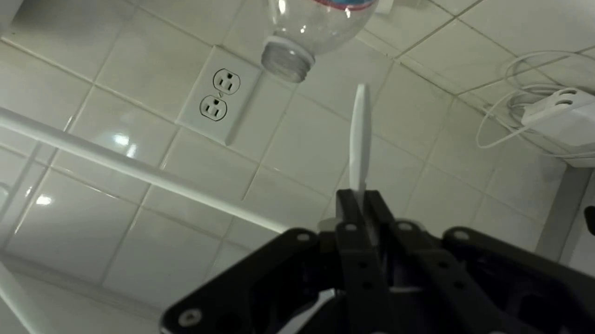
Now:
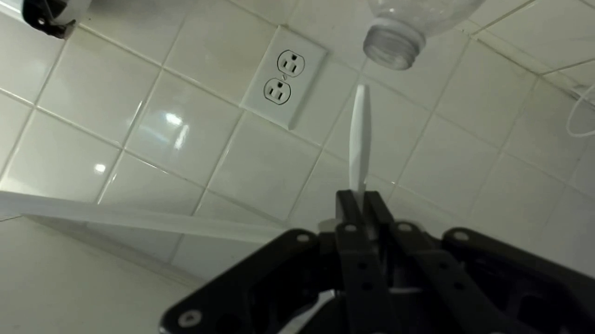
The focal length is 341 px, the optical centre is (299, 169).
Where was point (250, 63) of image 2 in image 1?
[186, 80]
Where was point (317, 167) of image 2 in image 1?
[255, 181]
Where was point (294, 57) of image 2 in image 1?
[229, 76]
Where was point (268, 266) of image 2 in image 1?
on the gripper
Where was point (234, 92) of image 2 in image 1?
[169, 108]
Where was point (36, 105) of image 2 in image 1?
out of view
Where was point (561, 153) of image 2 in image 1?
[478, 165]
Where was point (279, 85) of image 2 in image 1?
[215, 102]
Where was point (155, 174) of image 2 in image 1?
[85, 192]
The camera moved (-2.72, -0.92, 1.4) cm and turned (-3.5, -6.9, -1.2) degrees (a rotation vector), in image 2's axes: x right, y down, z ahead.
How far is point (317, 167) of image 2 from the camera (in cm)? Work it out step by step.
Same point in image 1: (255, 181)
Lens distortion: small
Corrected for the turn = (255, 181) rotated by (3.5, 6.9, 1.2) degrees = (296, 160)
Shift in x = 296 - 317 = -21 px
Pixels from centre = 296 - 299 = -3 px
Depth = (focal length * move right - pixels from centre * move ahead) / shift = (341 * (-2.72) - (-3) * 1.4) / (-21) = (-927.52 - (-4.2)) / (-21) = -923.32 / (-21) = 44.0 cm
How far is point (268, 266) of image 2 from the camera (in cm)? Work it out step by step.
Same point in image 1: it moves with the camera, so can't triangulate
Estimated depth ~ 10.2 cm
